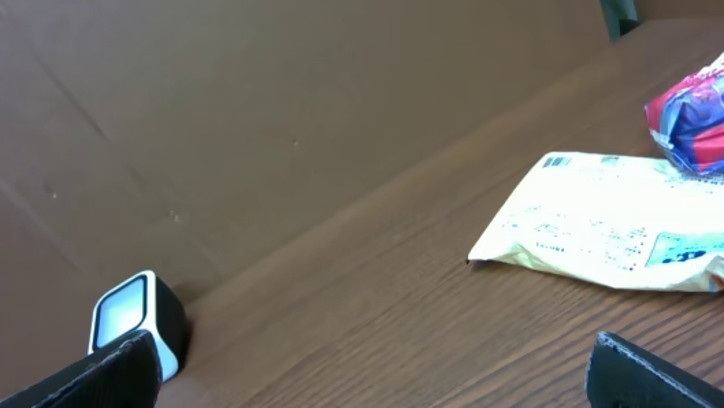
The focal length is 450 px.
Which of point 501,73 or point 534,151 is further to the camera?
point 501,73

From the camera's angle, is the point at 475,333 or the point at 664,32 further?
the point at 664,32

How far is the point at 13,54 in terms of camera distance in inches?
19.96

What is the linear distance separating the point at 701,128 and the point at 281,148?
46.1cm

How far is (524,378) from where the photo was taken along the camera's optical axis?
28.3cm

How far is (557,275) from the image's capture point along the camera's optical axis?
1.103 feet

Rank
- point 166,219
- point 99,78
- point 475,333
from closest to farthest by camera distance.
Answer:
point 475,333
point 99,78
point 166,219

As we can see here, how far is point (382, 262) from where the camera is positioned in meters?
0.482

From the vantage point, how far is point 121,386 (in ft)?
0.273

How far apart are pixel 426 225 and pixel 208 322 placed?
0.315 meters

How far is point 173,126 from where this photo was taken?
0.566 m

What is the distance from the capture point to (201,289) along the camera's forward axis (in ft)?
2.152

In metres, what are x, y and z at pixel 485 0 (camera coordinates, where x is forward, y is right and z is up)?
(0.581, 0.165, 0.272)

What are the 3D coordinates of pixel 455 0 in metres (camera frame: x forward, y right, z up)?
(0.573, 0.123, 0.268)

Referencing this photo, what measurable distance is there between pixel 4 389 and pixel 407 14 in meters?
0.784

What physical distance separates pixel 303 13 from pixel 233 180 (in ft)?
0.773

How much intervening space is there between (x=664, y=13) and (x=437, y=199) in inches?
16.55

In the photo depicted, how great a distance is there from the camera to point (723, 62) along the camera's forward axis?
0.967ft

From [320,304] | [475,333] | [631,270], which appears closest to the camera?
[631,270]

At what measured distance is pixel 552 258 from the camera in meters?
0.325

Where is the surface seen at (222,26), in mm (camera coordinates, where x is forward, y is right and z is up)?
(535, -169, 215)

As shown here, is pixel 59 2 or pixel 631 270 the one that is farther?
pixel 59 2

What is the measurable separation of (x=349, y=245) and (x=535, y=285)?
260 mm
